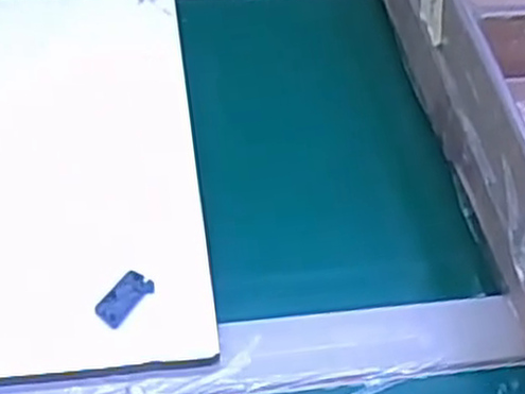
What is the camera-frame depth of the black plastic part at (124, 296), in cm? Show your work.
Opposite edges: (145, 277), (102, 320)
True size parallel to the image plane ≈ 3.3 cm
Size in pixels = sqrt((145 - 102)^2 + (320 - 277)^2) = 61 px
Focal length ≈ 850 px
Depth = focal length * true size / size in pixels = 850 * 3.3 / 61 = 46.0 cm
